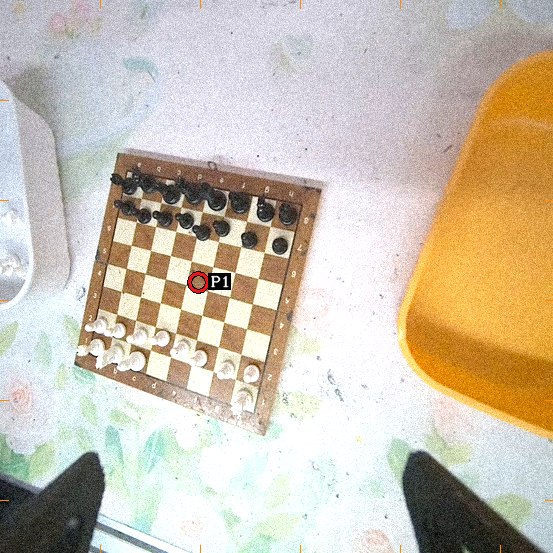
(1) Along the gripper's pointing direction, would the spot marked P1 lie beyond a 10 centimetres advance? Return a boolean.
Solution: true
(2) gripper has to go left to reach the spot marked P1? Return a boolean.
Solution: true
